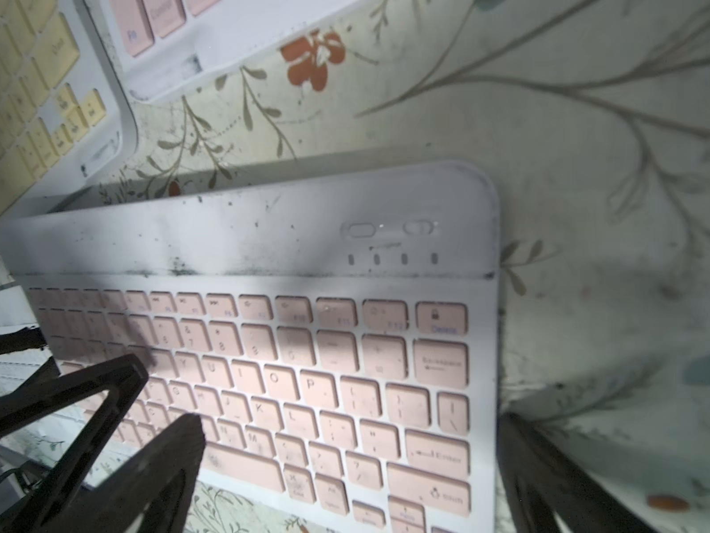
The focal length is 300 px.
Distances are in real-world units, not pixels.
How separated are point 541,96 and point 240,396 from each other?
0.136m

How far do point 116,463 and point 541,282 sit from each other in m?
0.298

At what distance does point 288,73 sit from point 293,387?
9.8 cm

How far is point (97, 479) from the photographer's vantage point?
25.9 cm

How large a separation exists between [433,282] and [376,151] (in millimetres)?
37

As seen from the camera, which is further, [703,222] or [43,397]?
[43,397]

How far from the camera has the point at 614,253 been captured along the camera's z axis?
0.069 metres

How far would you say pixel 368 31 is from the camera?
7.4cm

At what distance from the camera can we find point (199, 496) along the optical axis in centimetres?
20.6

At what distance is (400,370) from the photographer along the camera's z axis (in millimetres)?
93

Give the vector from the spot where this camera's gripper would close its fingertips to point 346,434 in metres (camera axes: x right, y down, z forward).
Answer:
(-0.002, 0.007, 0.013)

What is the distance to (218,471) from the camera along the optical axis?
0.148m

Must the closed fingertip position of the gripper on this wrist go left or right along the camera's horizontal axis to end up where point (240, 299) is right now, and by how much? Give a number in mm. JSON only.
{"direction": "left", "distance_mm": 41}

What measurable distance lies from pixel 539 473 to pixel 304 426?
0.255 feet

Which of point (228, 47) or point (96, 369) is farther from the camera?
point (96, 369)

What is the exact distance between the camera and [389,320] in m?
0.089

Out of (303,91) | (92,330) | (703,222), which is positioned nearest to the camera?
(703,222)

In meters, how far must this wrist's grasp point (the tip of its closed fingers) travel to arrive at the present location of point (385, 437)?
0.014

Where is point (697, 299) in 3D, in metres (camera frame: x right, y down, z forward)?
(0.074, 0.007, 0.066)

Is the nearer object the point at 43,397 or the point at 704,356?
the point at 704,356

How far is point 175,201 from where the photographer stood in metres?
0.108

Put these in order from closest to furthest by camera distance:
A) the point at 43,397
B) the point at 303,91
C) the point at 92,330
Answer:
the point at 303,91, the point at 43,397, the point at 92,330

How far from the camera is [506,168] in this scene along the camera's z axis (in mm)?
72

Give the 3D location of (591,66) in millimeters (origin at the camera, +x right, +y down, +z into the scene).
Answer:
(48, -38, 61)

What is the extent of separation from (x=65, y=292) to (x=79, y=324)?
0.054 feet

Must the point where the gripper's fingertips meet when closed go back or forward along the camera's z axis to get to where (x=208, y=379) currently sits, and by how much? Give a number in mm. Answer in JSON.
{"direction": "forward", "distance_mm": 33}

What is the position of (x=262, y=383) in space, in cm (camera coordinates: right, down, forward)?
(-3.7, 4.3, 11.8)
